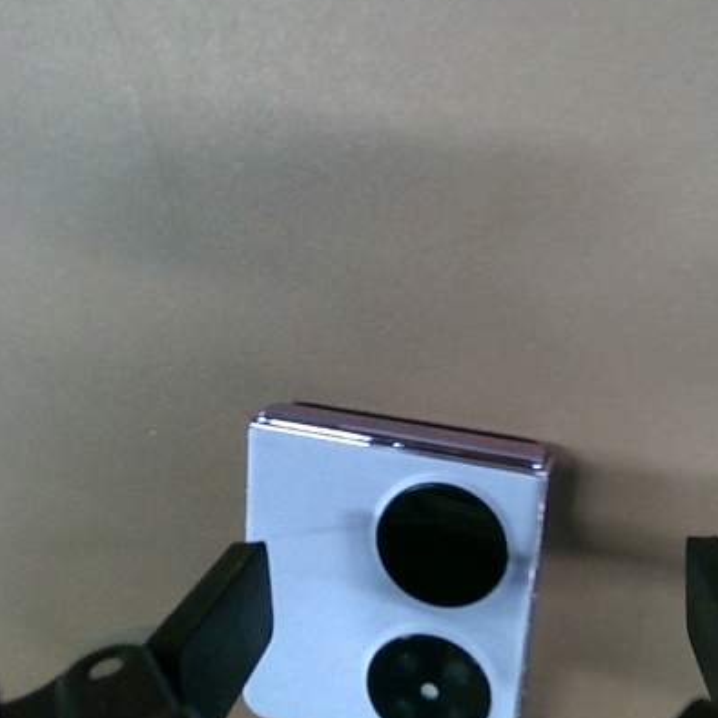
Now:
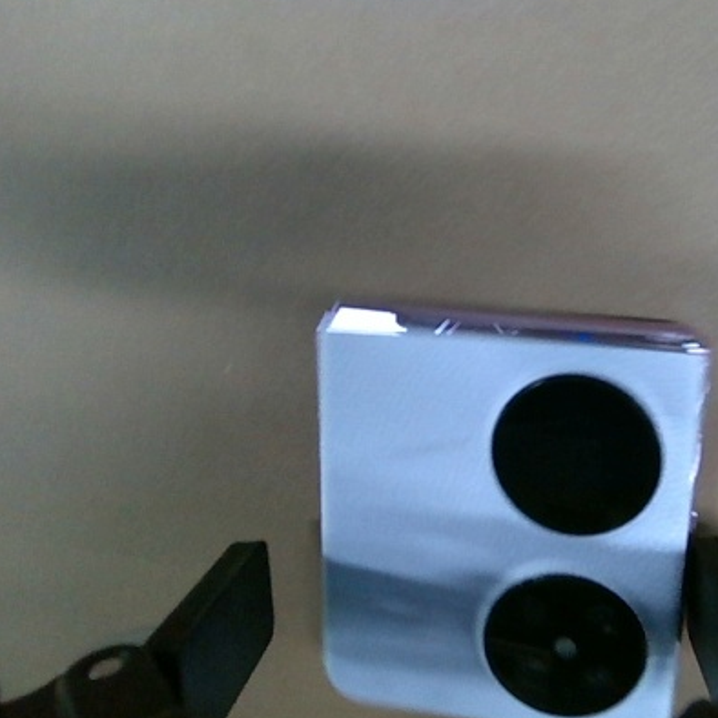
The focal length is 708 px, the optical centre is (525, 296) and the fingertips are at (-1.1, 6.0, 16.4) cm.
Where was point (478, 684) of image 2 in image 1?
[361, 714]
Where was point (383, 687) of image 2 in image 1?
[288, 710]
